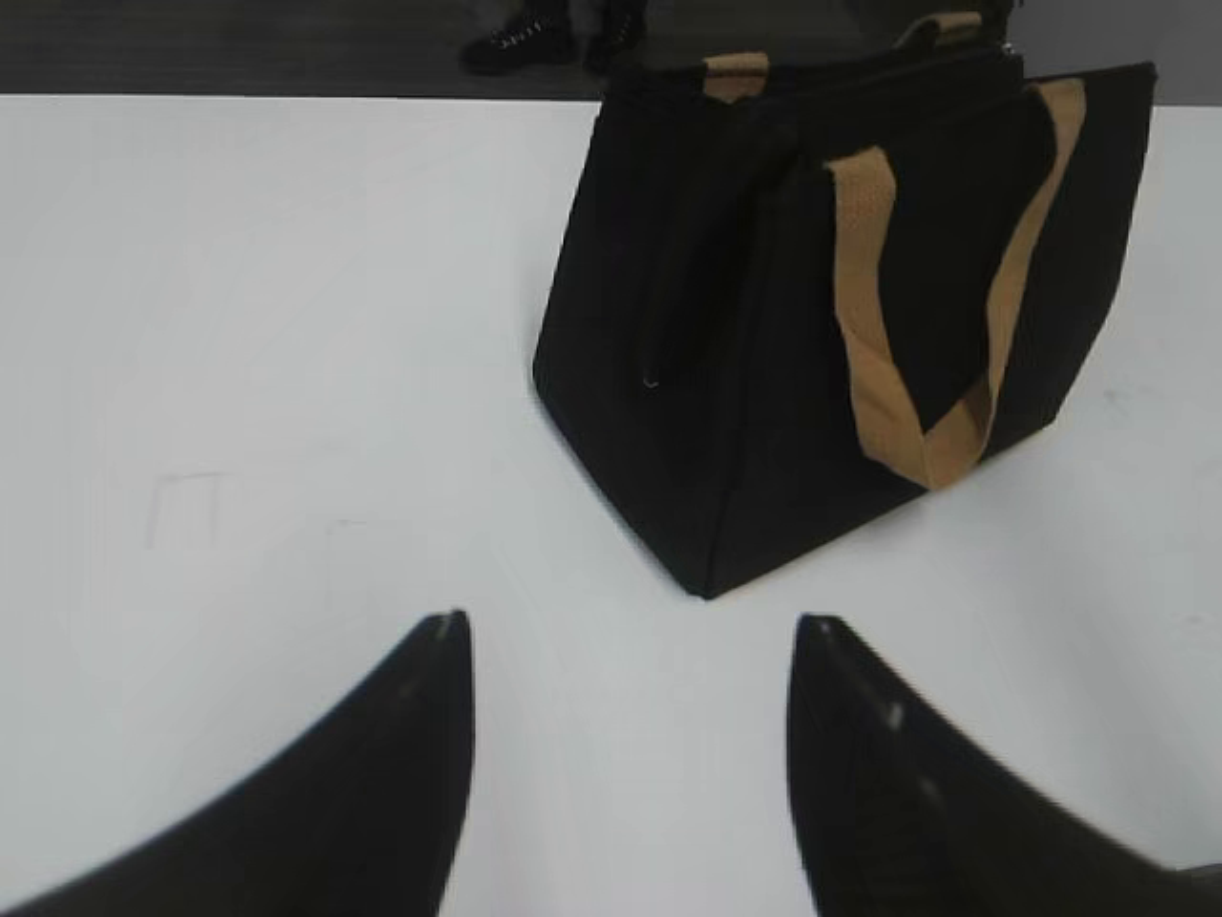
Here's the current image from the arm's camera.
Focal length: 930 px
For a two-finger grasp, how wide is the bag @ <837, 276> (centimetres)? 23.7 cm
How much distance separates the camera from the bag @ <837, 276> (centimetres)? 30.9 cm
